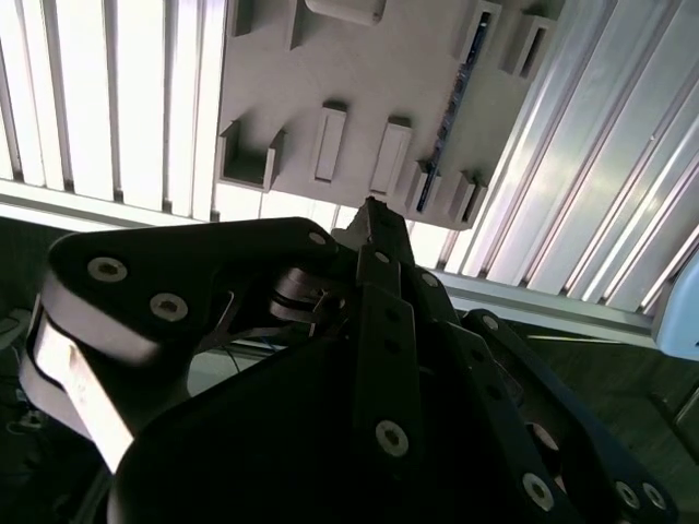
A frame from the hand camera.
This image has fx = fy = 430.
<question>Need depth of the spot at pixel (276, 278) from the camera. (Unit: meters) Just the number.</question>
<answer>0.112</answer>
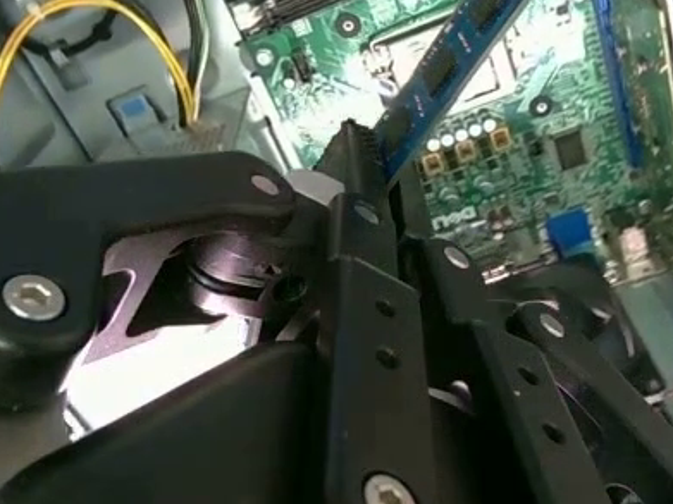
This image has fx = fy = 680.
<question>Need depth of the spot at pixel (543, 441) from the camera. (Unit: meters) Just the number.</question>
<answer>0.084</answer>
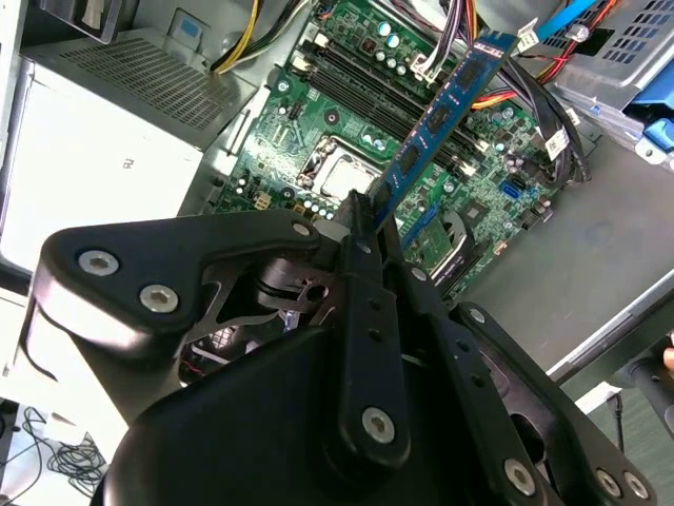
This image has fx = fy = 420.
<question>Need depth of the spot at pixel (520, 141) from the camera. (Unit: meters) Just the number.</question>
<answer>0.328</answer>
